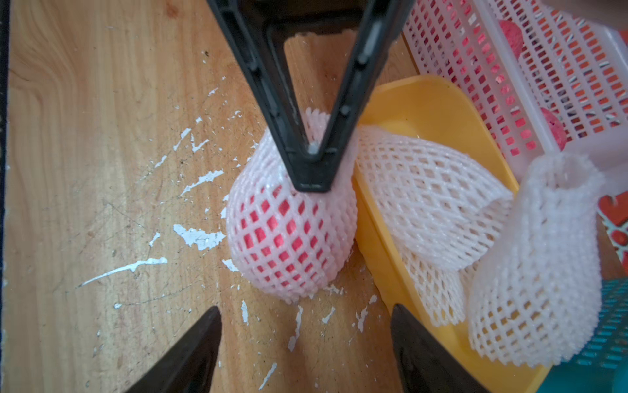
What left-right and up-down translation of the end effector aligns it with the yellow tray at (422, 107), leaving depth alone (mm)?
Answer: 126 mm to the right, 57 mm up.
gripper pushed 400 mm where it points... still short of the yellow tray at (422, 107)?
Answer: No.
